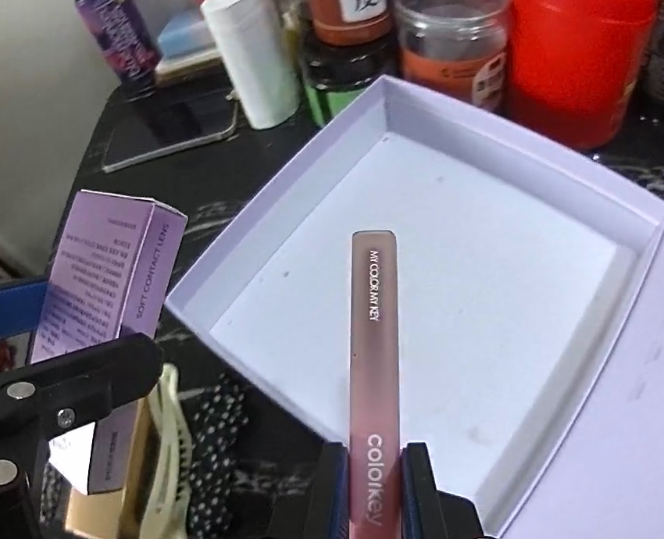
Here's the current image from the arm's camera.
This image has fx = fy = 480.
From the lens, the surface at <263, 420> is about 28.0 cm away.
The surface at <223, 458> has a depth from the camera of 26.2 cm.
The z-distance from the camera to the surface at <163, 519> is 23.2 cm.
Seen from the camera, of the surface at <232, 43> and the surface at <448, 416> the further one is the surface at <232, 43>.
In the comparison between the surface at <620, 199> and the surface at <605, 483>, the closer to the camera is the surface at <605, 483>.
